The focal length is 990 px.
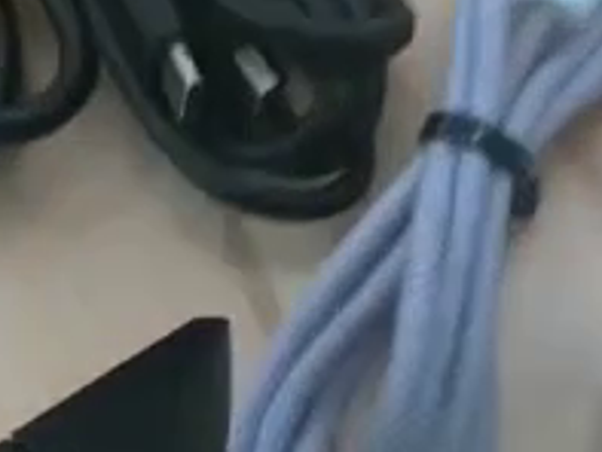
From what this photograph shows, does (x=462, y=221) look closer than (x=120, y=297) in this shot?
Yes

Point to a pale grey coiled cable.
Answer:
(466, 239)

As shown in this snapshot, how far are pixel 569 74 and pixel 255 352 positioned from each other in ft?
0.176

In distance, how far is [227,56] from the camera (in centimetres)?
12.7

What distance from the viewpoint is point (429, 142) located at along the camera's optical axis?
0.118 m

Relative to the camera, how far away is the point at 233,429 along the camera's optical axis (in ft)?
0.401

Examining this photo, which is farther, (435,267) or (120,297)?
(120,297)

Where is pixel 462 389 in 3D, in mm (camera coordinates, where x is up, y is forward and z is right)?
(-18, 111, 18)

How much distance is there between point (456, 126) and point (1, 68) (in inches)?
2.63

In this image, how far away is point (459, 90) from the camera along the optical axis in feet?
0.389

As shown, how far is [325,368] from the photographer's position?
119mm

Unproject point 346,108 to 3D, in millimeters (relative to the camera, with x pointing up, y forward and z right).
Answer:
(15, 124, 6)

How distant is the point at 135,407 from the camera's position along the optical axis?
81mm

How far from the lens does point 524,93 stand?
0.119 metres

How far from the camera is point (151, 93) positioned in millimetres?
127

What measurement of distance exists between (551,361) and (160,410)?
61 mm
